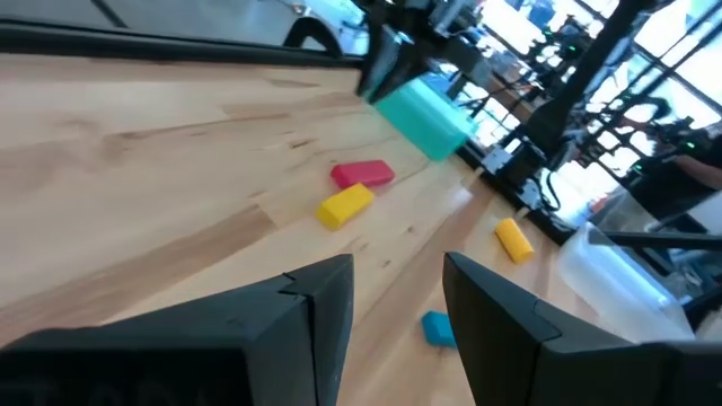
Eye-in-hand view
If a horizontal line swept up the image from its bottom edge, which would it touch first, the red block at (369, 173) or the blue block at (434, 320)?
Answer: the blue block
If only the gripper can be moved, which way, left or right, should it go in the camera image to line up with the blue block at (434, 320)?
Answer: right
